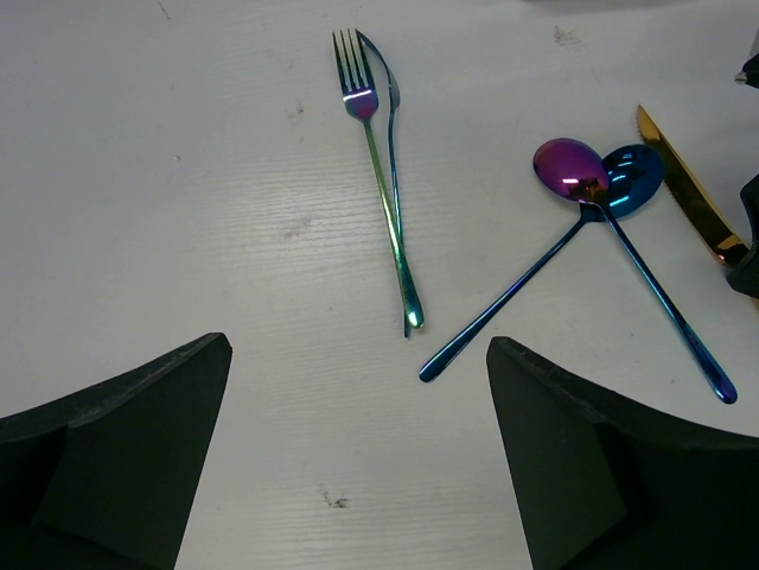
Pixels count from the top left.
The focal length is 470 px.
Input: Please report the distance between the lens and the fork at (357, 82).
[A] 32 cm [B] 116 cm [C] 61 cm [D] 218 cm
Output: [A] 32 cm
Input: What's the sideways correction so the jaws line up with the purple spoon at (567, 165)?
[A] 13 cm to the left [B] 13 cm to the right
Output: [B] 13 cm to the right
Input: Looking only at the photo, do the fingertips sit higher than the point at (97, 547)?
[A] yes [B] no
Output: [A] yes
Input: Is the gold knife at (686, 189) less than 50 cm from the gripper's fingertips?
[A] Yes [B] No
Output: [A] Yes
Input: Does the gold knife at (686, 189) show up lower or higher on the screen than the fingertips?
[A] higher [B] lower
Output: [A] higher
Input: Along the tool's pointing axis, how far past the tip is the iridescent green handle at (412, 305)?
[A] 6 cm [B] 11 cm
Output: [B] 11 cm
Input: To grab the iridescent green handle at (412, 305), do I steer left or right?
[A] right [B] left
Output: [A] right
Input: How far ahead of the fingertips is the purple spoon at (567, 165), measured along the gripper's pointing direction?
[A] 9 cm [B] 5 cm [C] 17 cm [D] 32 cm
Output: [C] 17 cm
